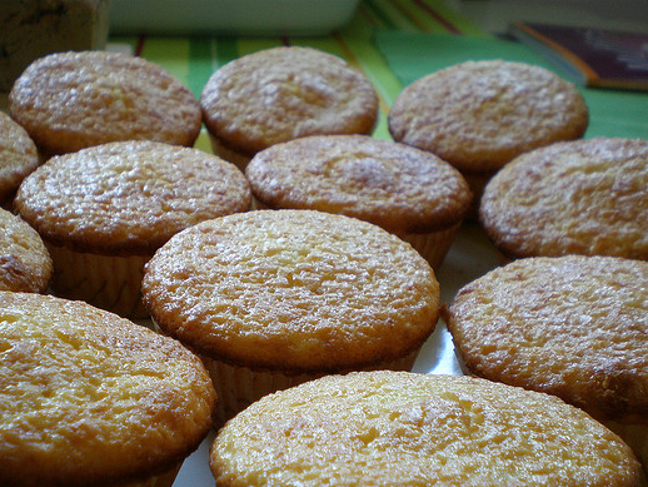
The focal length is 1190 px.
* **point (15, 178) behind point (547, 427) (depth):** 10.0 centimeters
* **depth reading for the muffin located at (290, 299):** 26.2 centimeters
* **farther item, the golden brown muffin top located at (428, 462) vs point (99, 112):** Point (99, 112)
* **point (388, 463) depth value:** 21.1 centimeters
